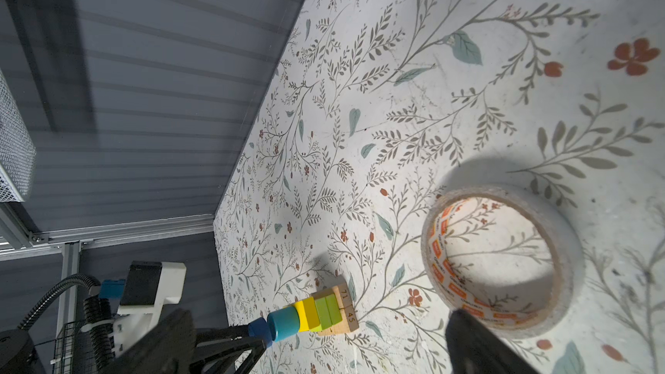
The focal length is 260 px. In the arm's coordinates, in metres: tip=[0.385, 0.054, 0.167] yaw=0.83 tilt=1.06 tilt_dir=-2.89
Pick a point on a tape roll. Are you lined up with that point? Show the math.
Tape roll: pixel (502, 256)
Going straight down, the gripper lands at: (501, 254)
Offset right in the image ~ 0.001 m
Offset up in the image ~ -0.002 m
Image right, in the arm's axes = (cos(yaw), sin(yaw)) = (cos(0.83), sin(0.83)) = (0.675, 0.738)
Image up, in the arm's axes = (-sin(yaw), cos(yaw)) = (-0.738, 0.675)
Move = offset right * image right + offset up * image up = 0.001 * (0.675, 0.738) + (-0.002) * (-0.738, 0.675) = (0.002, -0.001) m
Goal = tip + move = (0.385, 0.054) + (0.002, -0.001) = (0.387, 0.053) m
Length of the move = sqrt(0.002**2 + (-0.001)**2) = 0.002 m
Lined up (within 0.02 m)? 0.002 < 0.02, so yes
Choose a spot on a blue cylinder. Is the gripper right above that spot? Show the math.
Blue cylinder: pixel (283, 319)
Going straight down, the gripper lands at: (501, 254)
Offset right in the image ~ -0.189 m
Offset up in the image ~ -0.097 m
Image right, in the arm's axes = (cos(yaw), sin(yaw)) = (cos(0.83), sin(0.83)) = (0.675, 0.738)
Image up, in the arm's axes = (-sin(yaw), cos(yaw)) = (-0.738, 0.675)
Move = offset right * image right + offset up * image up = -0.189 * (0.675, 0.738) + (-0.097) * (-0.738, 0.675) = (-0.056, -0.205) m
Goal = tip + move = (0.385, 0.054) + (-0.056, -0.205) = (0.329, -0.151) m
Length of the move = sqrt((-0.056)**2 + (-0.205)**2) = 0.213 m
Lined up (within 0.02 m)? 0.213 >= 0.02, so no
